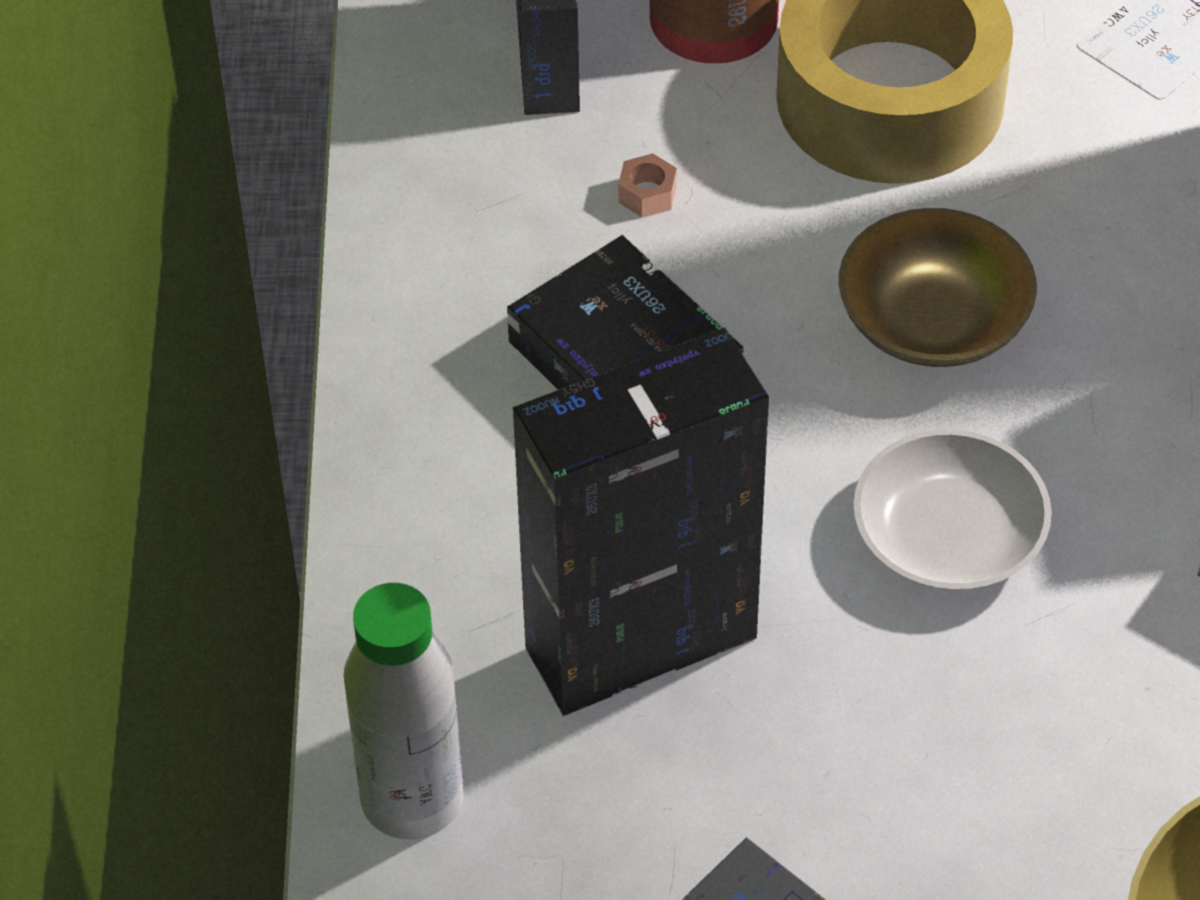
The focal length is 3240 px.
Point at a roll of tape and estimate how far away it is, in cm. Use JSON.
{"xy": [893, 117], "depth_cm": 151.6}
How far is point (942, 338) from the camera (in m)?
1.490
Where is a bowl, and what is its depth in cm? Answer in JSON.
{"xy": [937, 286], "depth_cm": 150.9}
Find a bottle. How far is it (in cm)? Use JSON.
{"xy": [402, 715], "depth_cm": 126.4}
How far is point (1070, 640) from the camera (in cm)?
139.5
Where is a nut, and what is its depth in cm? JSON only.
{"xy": [647, 173], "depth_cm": 155.0}
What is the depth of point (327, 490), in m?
1.447
